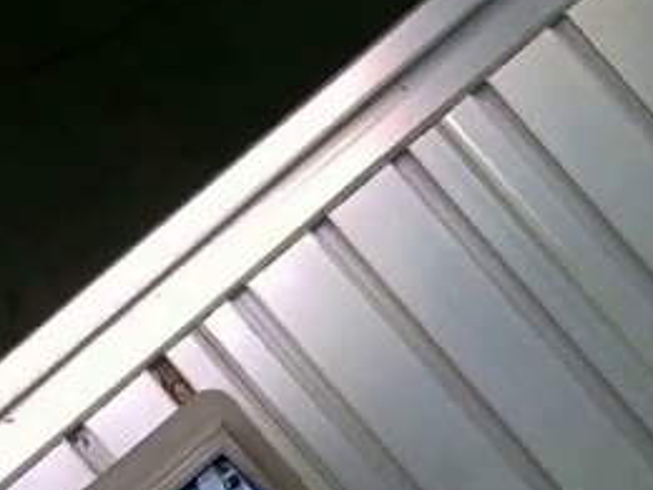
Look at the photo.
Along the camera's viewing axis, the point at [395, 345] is 0.375m out.
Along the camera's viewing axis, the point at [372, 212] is 0.381m out.
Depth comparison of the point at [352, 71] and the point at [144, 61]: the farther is the point at [144, 61].
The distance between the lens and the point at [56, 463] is 0.351m.
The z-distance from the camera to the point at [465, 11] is 0.393m.
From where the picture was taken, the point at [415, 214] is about 0.383m away.
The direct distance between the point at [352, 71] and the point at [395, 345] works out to 0.104m.
